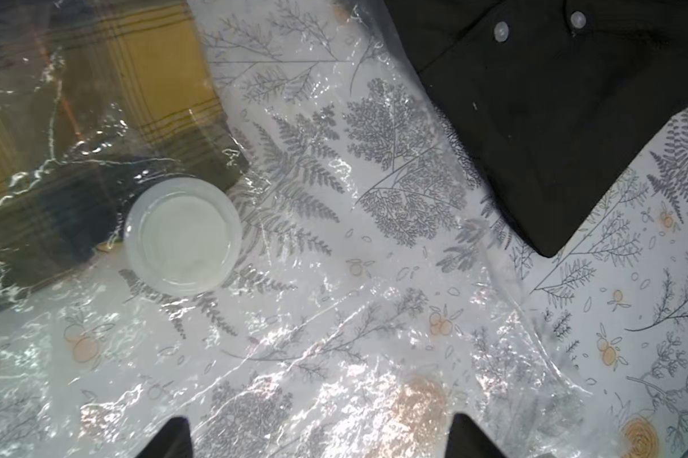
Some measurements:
Operator: In the image from the wrist camera, what shift lines the gripper up on the white cap located at [184, 229]?
Robot: Translate 0.057m left and 0.006m up.
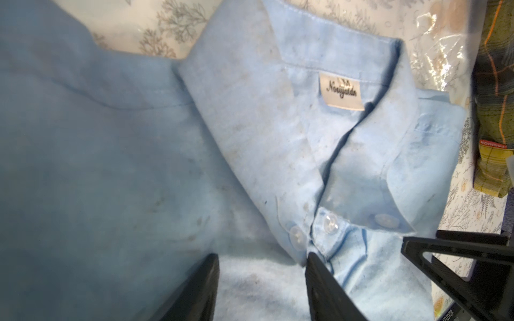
Operator: In the image from the wrist camera, what shift lines the gripper up on the light-blue shirt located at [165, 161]?
Robot: Translate 0.046m left and 0.048m up.
